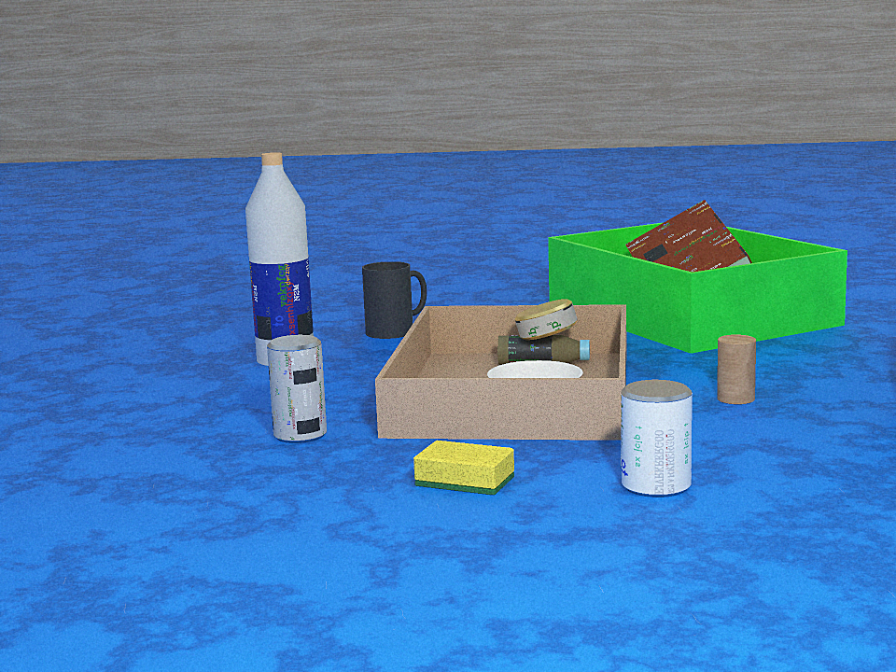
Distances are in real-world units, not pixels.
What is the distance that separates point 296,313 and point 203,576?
0.759 meters

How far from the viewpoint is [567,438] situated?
5.143 ft

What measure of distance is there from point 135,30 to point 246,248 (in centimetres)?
222.0

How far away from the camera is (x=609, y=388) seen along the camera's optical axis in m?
1.545

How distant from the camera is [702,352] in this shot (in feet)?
6.349

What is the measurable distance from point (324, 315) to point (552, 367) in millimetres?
602

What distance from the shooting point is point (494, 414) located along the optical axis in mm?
1573

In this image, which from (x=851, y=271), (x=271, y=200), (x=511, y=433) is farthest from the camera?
(x=851, y=271)

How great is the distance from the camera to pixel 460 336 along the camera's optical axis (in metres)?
1.963

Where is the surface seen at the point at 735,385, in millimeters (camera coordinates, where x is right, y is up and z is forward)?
(369, -64, 1673)

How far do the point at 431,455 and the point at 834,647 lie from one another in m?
0.519

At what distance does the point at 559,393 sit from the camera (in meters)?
1.555

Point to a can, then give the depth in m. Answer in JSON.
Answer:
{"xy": [546, 319], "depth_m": 1.816}

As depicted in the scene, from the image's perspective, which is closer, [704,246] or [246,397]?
[246,397]

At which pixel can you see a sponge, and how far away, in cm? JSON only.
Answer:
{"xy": [464, 467], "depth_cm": 140.3}

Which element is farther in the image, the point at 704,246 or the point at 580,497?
the point at 704,246

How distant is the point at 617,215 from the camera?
3224mm

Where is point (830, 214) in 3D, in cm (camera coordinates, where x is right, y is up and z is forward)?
(91.1, 29.0, 311.6)

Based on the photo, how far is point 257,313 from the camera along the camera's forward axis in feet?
6.381
